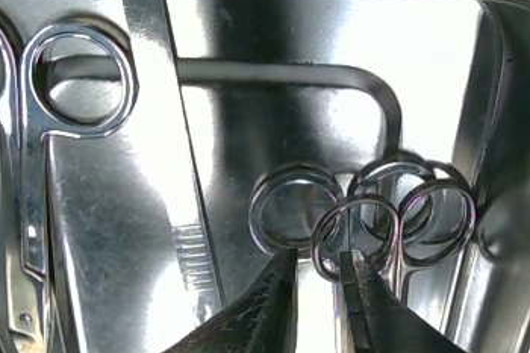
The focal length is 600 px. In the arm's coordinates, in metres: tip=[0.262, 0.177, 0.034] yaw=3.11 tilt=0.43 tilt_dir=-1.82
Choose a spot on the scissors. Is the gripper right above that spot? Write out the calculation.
Scissors: pixel (17, 111)
Where the gripper would land: (314, 226)
Gap right in the image ≈ -0.072 m
Gap up in the image ≈ 0.035 m
Image right, in the arm's axes = (cos(yaw), sin(yaw)) = (cos(3.11), sin(3.11)) = (-1.000, 0.032)
Image up, in the arm's axes = (-sin(yaw), cos(yaw)) = (-0.032, -1.000)
Move = gap right · image right + gap up · image up = -0.072 · (-1.000, 0.032) + 0.035 · (-0.032, -1.000) = (0.071, -0.037) m
New position = tip + move = (0.262, 0.177) + (0.071, -0.037) = (0.333, 0.140) m
Distance to move = √(0.071² + (-0.037)²) = 0.080 m
Lined up (within 0.02 m)? 0.080 ≥ 0.02, so no
